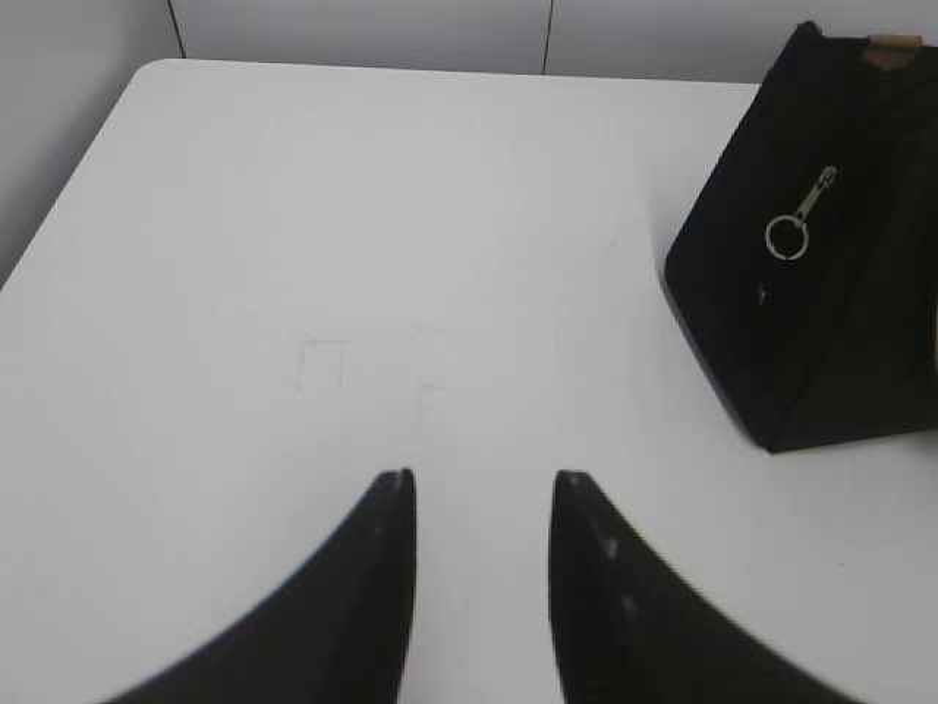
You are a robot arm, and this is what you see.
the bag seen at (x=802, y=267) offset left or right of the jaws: right: 16.0cm
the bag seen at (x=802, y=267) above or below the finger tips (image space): above
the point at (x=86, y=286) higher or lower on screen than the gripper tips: higher
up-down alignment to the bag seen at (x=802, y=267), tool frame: down: 2.4cm
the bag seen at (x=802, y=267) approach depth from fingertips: 24.9cm
